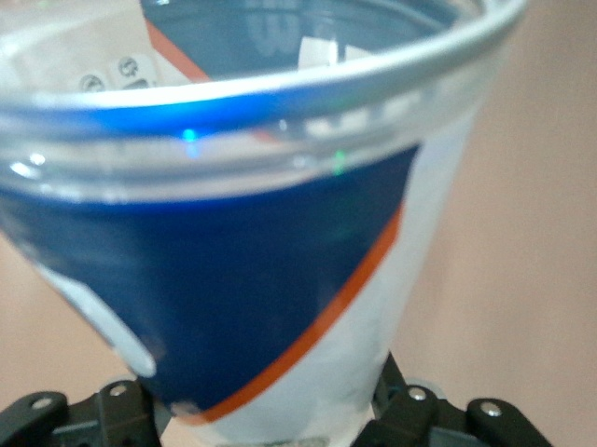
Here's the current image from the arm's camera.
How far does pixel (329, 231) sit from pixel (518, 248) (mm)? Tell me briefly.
About 174 mm.
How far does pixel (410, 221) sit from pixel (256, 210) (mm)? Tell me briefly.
About 126 mm.
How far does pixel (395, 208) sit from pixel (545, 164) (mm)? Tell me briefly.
About 122 mm.
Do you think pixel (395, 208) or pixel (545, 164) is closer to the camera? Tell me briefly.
That would be pixel (395, 208).
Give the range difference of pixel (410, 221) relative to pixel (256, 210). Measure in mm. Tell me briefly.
Approximately 100 mm.
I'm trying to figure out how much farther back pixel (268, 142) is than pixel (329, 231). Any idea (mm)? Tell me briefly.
Depth difference is 30 mm.
